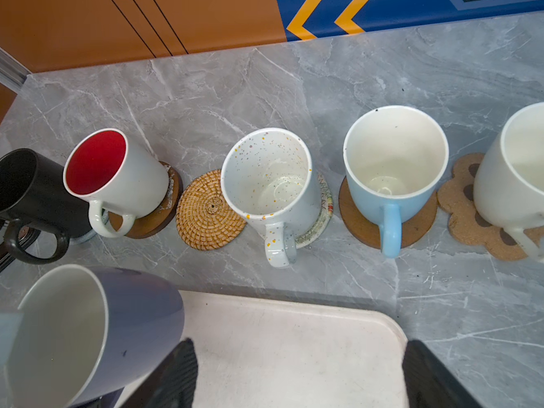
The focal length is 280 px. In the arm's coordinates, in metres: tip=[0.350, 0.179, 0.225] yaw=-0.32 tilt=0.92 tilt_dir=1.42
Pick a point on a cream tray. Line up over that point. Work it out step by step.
Cream tray: pixel (303, 363)
Where the gripper would land: (345, 339)
Error right in the picture ≈ -0.043 m
Error up in the picture ≈ -0.020 m
Picture right, in the arm's axes = (cos(yaw), sin(yaw)) = (cos(-0.32), sin(-0.32)) = (0.949, -0.315)
Picture up, in the arm's axes = (-sin(yaw), cos(yaw)) = (0.315, 0.949)
Move = error right * picture right + error up * picture up = -0.043 * (0.949, -0.315) + (-0.020) * (0.315, 0.949) = (-0.047, -0.005) m
New position = tip + move = (0.350, 0.179) + (-0.047, -0.005) = (0.303, 0.174) m
Distance to move = sqrt((-0.047)^2 + (-0.005)^2) = 0.047 m
Already lined up (within 0.02 m)? 0.047 >= 0.02, so no
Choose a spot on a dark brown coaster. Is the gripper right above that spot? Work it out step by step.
Dark brown coaster: pixel (152, 222)
Where the gripper would land: (345, 339)
Error right in the picture ≈ -0.250 m
Error up in the picture ≈ 0.134 m
Picture right, in the arm's axes = (cos(yaw), sin(yaw)) = (cos(-0.32), sin(-0.32)) = (0.949, -0.315)
Picture up, in the arm's axes = (-sin(yaw), cos(yaw)) = (0.315, 0.949)
Move = error right * picture right + error up * picture up = -0.250 * (0.949, -0.315) + 0.134 * (0.315, 0.949) = (-0.195, 0.206) m
New position = tip + move = (0.350, 0.179) + (-0.195, 0.206) = (0.155, 0.385) m
Distance to move = sqrt((-0.195)^2 + 0.206^2) = 0.284 m
Lined up (within 0.02 m)? 0.284 >= 0.02, so no
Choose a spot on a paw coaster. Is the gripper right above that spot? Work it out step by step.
Paw coaster: pixel (461, 201)
Where the gripper would land: (345, 339)
Error right in the picture ≈ 0.137 m
Error up in the picture ≈ 0.129 m
Picture right, in the arm's axes = (cos(yaw), sin(yaw)) = (cos(-0.32), sin(-0.32)) = (0.949, -0.315)
Picture up, in the arm's axes = (-sin(yaw), cos(yaw)) = (0.315, 0.949)
Move = error right * picture right + error up * picture up = 0.137 * (0.949, -0.315) + 0.129 * (0.315, 0.949) = (0.171, 0.079) m
New position = tip + move = (0.350, 0.179) + (0.171, 0.079) = (0.521, 0.258) m
Distance to move = sqrt(0.171^2 + 0.079^2) = 0.188 m
Lined up (within 0.02 m)? 0.188 >= 0.02, so no
